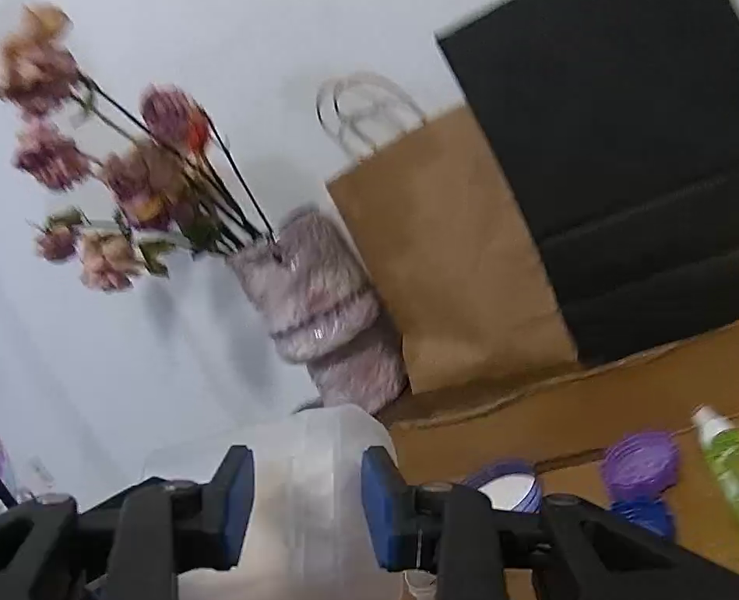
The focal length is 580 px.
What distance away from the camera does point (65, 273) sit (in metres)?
0.98

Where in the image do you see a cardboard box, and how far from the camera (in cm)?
[578,409], 37.9 cm

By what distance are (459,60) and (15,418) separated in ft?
4.96

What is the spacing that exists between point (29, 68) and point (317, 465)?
42.7 cm

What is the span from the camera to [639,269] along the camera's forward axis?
45.6cm

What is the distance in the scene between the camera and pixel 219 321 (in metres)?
0.86

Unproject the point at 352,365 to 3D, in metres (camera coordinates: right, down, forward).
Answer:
(-0.019, 0.074, 0.654)

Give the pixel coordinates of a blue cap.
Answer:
(644, 514)

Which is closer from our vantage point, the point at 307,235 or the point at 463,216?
the point at 463,216

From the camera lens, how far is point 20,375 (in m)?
1.25

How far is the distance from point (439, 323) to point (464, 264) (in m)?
0.08

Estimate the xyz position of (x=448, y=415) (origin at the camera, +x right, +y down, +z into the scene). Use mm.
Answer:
(59, 86, 425)

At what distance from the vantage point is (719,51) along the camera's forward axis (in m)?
0.35

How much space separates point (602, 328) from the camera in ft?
1.62

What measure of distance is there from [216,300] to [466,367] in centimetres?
41.3

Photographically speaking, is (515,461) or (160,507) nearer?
(160,507)

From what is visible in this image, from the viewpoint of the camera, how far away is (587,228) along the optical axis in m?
0.47

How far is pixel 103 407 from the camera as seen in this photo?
1.13 meters
